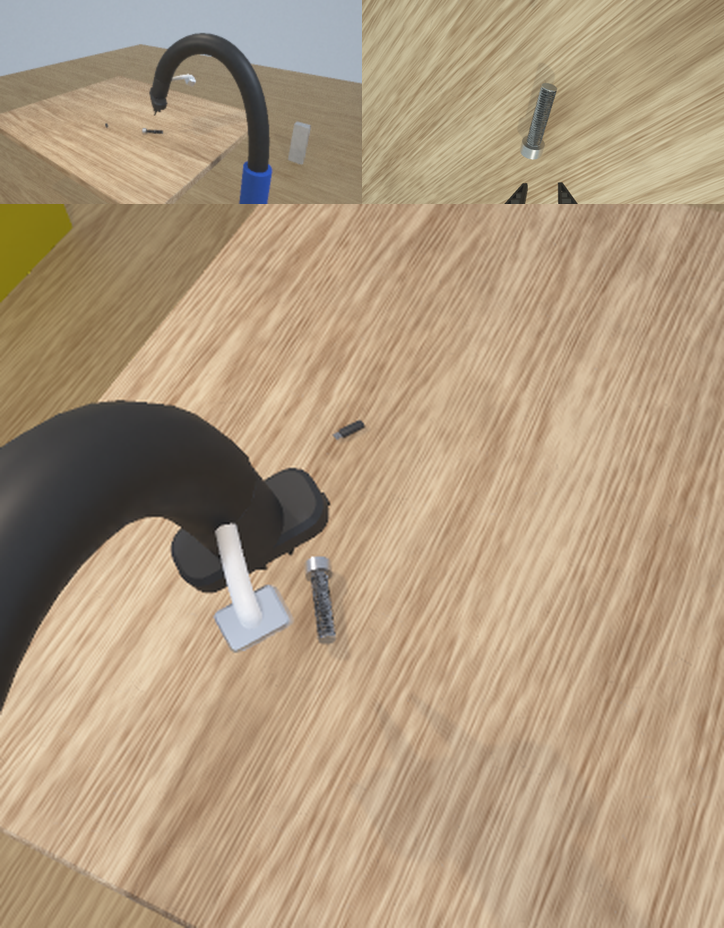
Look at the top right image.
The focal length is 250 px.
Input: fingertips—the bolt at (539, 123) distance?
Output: The bolt at (539, 123) lies roughly 9.0 cm from the fingertips.
